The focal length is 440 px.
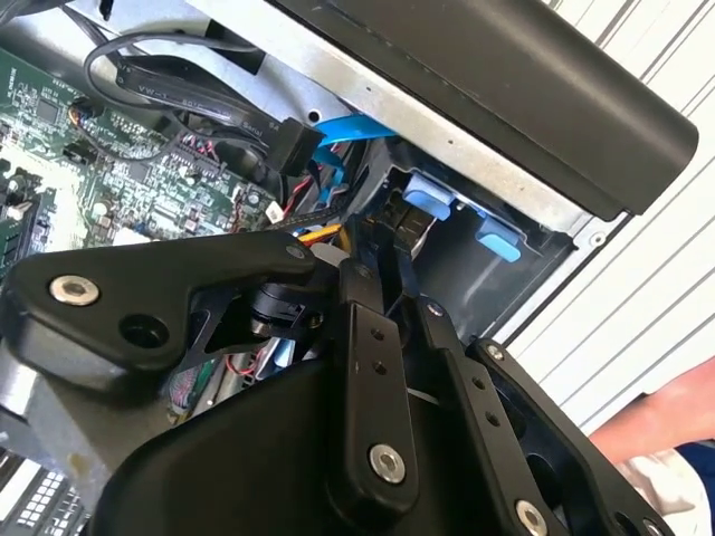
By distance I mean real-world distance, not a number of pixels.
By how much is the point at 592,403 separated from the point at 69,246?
472 millimetres

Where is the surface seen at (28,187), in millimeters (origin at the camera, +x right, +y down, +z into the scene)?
(-219, -53, 293)

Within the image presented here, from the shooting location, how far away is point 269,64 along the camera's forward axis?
0.183 metres

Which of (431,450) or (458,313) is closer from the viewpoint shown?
(431,450)

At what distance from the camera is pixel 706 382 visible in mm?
535

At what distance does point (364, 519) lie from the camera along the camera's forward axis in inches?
2.45

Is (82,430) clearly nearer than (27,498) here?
Yes

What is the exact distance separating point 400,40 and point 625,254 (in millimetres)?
301

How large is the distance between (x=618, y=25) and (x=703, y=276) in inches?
8.43

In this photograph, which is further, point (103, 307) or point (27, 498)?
point (27, 498)

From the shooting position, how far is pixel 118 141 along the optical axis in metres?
0.278

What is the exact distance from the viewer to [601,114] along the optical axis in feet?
0.410

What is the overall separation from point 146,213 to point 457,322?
22.2cm

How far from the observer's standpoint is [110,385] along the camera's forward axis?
64 millimetres

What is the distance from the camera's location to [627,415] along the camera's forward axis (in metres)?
0.569

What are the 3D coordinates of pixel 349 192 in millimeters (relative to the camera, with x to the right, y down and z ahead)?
(-3, -31, 185)

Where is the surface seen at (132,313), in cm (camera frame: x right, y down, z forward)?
(-3.6, 0.7, 7.0)

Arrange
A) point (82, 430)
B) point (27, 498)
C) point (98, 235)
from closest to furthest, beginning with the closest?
point (82, 430) → point (98, 235) → point (27, 498)

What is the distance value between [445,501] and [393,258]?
8.4 cm

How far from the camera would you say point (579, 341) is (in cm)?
38.3

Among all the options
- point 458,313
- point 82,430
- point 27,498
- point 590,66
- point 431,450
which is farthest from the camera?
point 27,498

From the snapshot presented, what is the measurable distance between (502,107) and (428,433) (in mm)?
90

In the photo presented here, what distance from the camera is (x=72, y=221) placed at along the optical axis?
0.999ft
